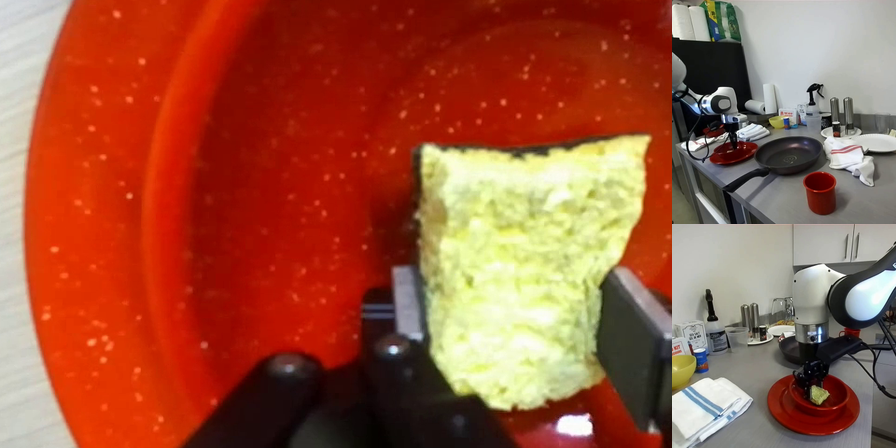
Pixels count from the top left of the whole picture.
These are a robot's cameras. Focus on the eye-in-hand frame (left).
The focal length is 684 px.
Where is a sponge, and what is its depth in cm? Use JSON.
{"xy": [534, 227], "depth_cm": 15.3}
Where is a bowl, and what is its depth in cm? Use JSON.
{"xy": [296, 179], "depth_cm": 17.0}
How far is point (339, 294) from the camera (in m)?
0.18
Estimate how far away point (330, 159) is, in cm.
17.1
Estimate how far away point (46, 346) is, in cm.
16.6
